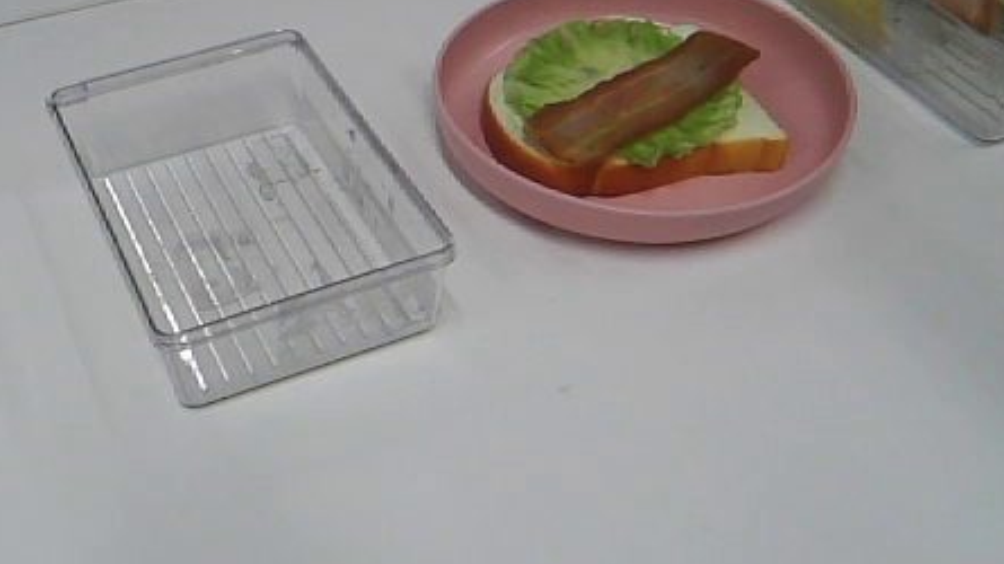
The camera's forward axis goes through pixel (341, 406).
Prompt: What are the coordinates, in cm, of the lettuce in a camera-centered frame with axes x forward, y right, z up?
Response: [58.8, 12.5, 18.5]

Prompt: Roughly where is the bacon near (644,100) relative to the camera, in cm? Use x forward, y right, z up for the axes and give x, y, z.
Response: [54.5, 14.7, 14.9]

